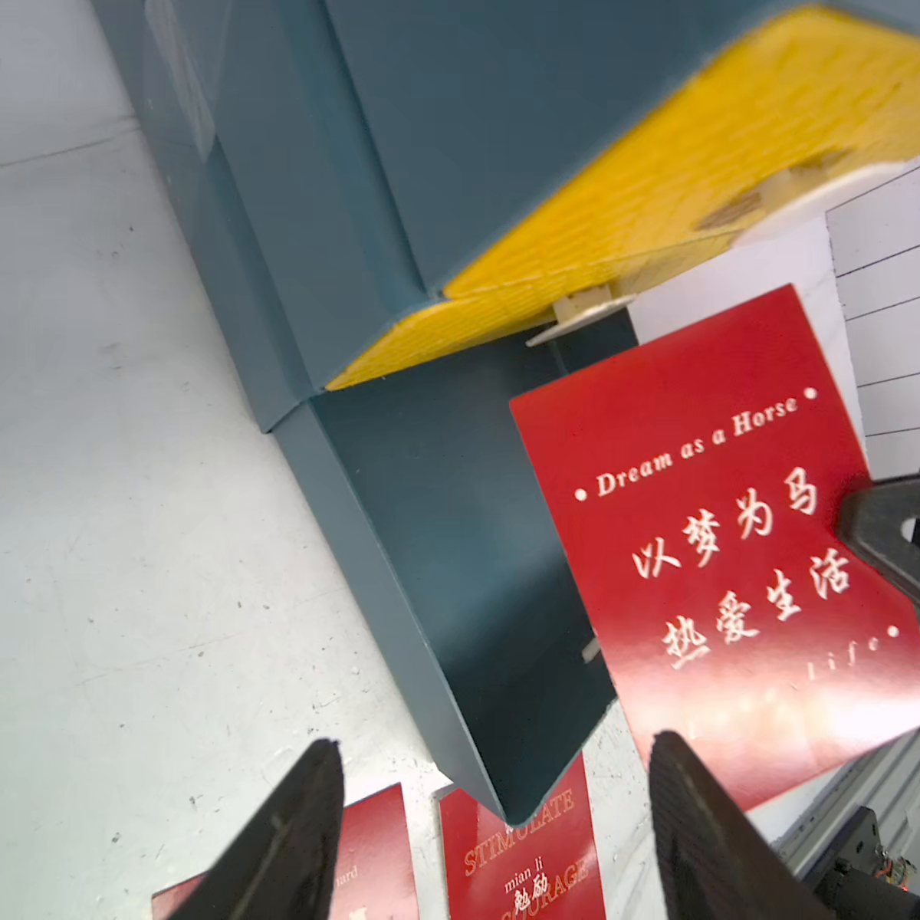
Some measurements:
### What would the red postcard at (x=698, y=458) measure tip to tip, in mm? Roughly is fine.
Approx. 132mm.

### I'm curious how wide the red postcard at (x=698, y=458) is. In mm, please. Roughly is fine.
Approx. 80mm.

